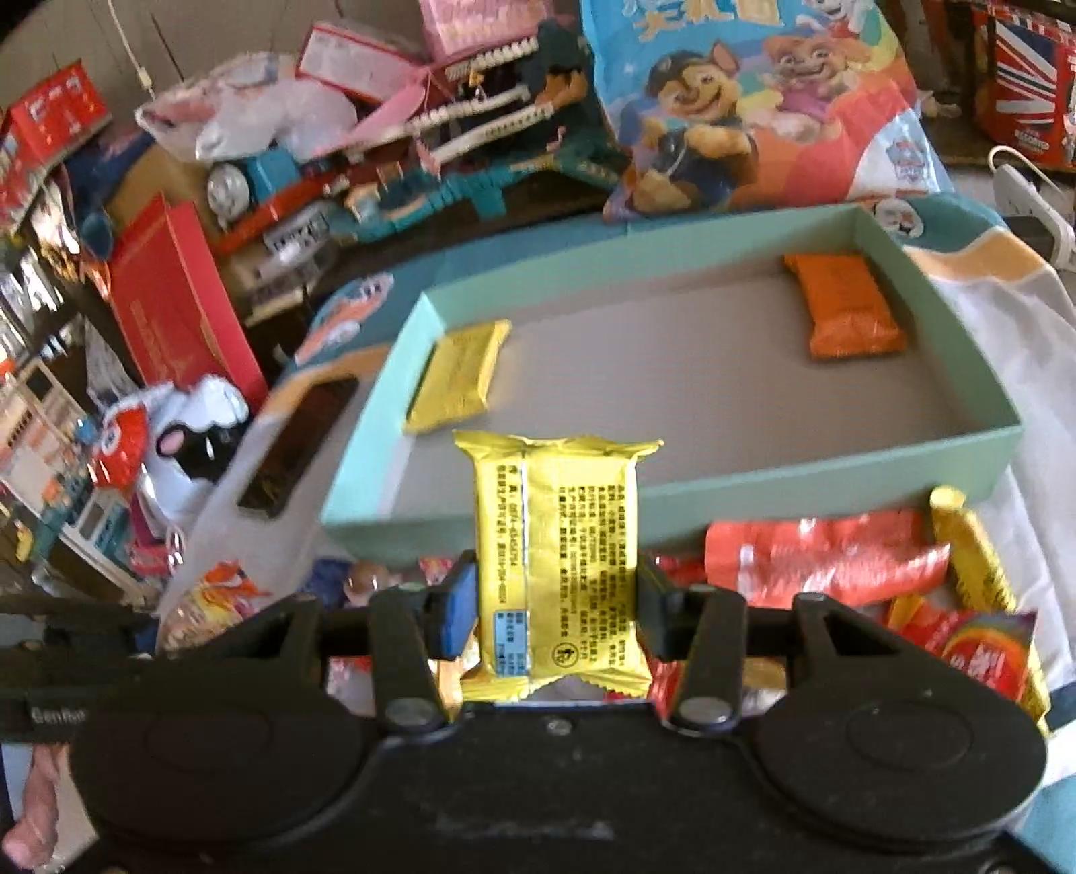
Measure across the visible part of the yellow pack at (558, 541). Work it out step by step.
True size ≈ 6.4 cm
Edges: (558, 440), (558, 678)
Size in pixels = 678 - 440 = 238 px
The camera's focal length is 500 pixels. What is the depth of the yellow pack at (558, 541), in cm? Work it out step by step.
Depth = focal length * true size / size in pixels = 500 * 6.4 / 238 = 13.4 cm
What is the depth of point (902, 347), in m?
0.267
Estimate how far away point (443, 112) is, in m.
0.630
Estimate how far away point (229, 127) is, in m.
0.482
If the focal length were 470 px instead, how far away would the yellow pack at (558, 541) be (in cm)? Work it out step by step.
Depth = focal length * true size / size in pixels = 470 * 6.4 / 238 = 12.6 cm
